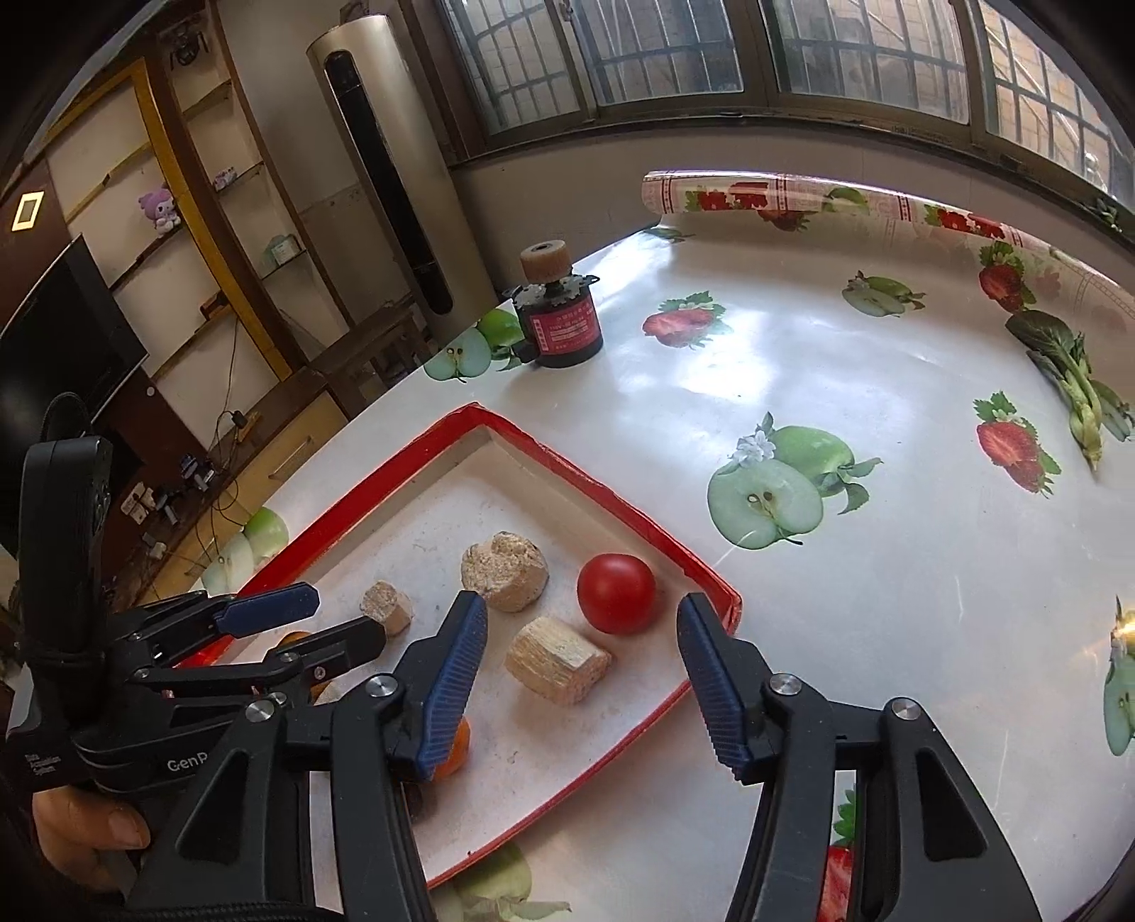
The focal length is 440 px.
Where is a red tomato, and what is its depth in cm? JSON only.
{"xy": [616, 593], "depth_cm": 16.7}
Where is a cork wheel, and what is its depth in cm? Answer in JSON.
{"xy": [546, 262], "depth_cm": 26.4}
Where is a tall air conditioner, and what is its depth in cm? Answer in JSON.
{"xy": [398, 164], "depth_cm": 124.8}
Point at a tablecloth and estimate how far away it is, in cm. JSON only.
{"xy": [816, 398], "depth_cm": 23.8}
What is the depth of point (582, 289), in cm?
29.3
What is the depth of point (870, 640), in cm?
14.5
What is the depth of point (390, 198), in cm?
134.6
